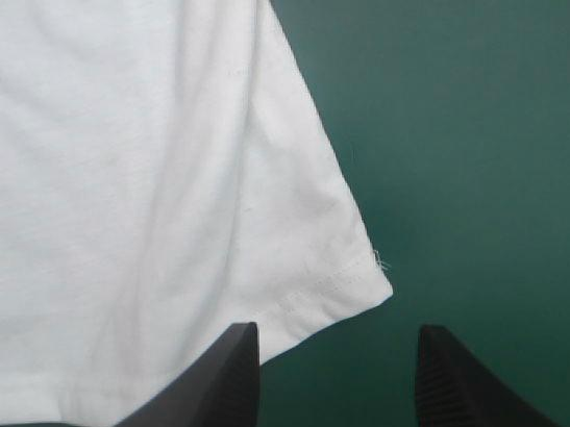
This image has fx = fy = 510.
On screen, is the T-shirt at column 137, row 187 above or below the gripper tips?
above
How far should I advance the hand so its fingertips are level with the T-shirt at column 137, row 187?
11.0 centimeters
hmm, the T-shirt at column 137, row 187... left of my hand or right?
left
